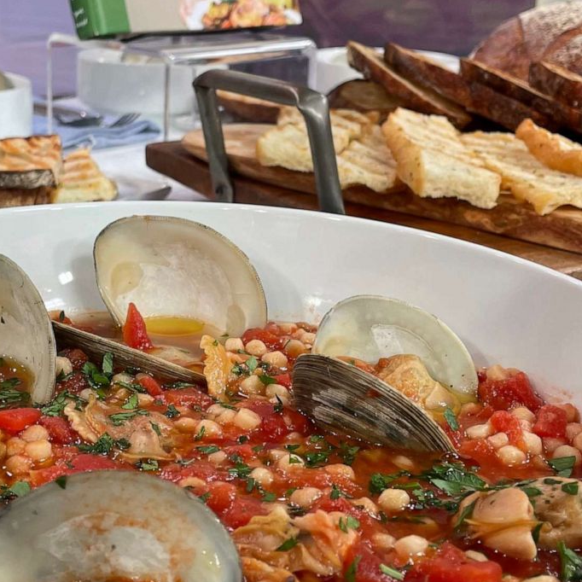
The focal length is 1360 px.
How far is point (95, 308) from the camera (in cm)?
66.3
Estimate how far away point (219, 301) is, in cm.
65.3
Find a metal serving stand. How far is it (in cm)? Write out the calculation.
Position in the image: (185, 55)
Endpoints: (46, 68), (314, 43)
Size in the image = sqrt((314 - 46)^2 + (68 - 43)^2) = 269 px
Real size ≈ 21.1 cm
Distance from the camera = focal length * real size / size in the image = 1360 * 21.1 / 269 = 106.7 cm
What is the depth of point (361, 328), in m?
0.61
